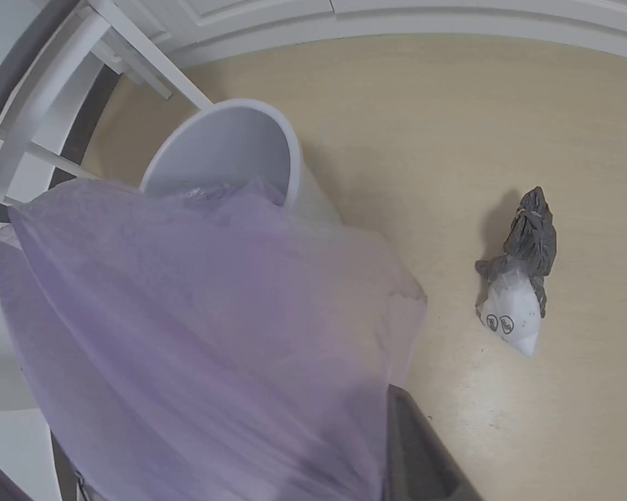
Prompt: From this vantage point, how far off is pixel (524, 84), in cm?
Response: 40.4 centimetres.

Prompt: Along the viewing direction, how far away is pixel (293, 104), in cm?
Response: 58.5 centimetres.

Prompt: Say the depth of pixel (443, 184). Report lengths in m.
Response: 0.430 metres.

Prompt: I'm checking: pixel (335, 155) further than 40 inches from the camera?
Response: No.

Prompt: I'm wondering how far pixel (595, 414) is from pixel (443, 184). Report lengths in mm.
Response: 460 millimetres.

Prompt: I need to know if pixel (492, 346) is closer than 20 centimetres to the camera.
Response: No.

